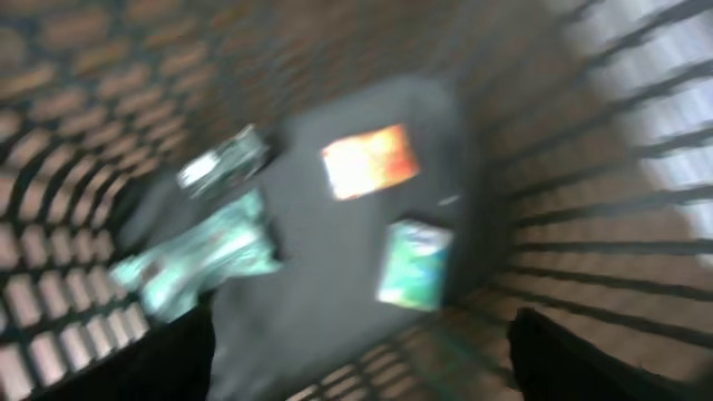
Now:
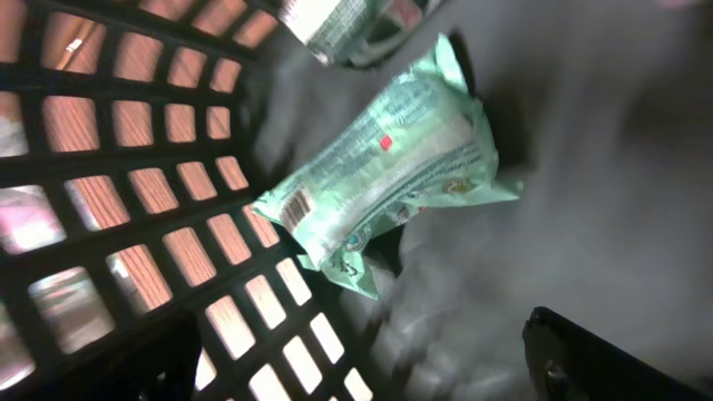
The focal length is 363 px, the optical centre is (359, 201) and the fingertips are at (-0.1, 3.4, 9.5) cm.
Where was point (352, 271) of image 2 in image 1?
[183, 308]
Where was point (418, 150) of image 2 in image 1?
[232, 244]
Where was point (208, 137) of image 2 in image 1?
[92, 222]
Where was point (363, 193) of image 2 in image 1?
[198, 264]
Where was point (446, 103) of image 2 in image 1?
[246, 223]
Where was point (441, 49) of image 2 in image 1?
[248, 199]
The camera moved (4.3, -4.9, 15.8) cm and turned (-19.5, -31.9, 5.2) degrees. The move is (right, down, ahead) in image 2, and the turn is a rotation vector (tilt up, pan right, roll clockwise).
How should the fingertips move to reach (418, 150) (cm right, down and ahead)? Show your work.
In image 1: (232, 244)
Lens distortion: small
With the camera's turn undone = (232, 244) rotated by (19.5, 31.9, -5.2) degrees = (440, 118)
Shift in y = 118 − 150 = -32 px
Pixels from centre = 118 − 201 = -83 px
Depth = (focal length × move down − pixels from centre × move ahead) / shift = (363 × (-4.9) − (-83) × 15.8) / (-32) = (-1778.7 − (-1311.4)) / (-32) = -467.3 / (-32) = 14.6 cm
Right of the camera = (x − centre x) × depth / focal length = (418 − 359) × 14.6 / 363 = 2.4 cm
Down from the camera = (y − centre y) × depth / focal length = (150 − 201) × 14.6 / 363 = -2.1 cm
Offset = (right, down, depth) − fingertips = (2.4, -2.1, 14.6) − (-0.1, 3.4, 9.5) = (2.5, -5.5, 5.1) cm
Would the fingertips close on that exact spot? no
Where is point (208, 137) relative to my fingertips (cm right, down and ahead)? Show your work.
In image 1: (92, 222)
Lens distortion: small
With the camera's turn undone = (92, 222) rotated by (19.5, 31.9, -5.2) degrees = (326, 113)
Shift in x = 326 − 208 = 118 px
Pixels from centre = 326 − 359 = -33 px
Depth = (focal length × move right − pixels from centre × move ahead) / shift = (363 × 4.3 − (-33) × 15.8) / 118 = (1560.9 − (-521.4)) / 118 = 2082.3 / 118 = 17.6 cm
Right of the camera = (x − centre x) × depth / focal length = (208 − 359) × 17.6 / 363 = -7.3 cm
Down from the camera = (y − centre y) × depth / focal length = (137 − 201) × 17.6 / 363 = -3.1 cm
Offset = (right, down, depth) − fingertips = (-7.3, -3.1, 17.6) − (-0.1, 3.4, 9.5) = (-7.2, -6.5, 8.1) cm
Would the fingertips close on that exact spot? no
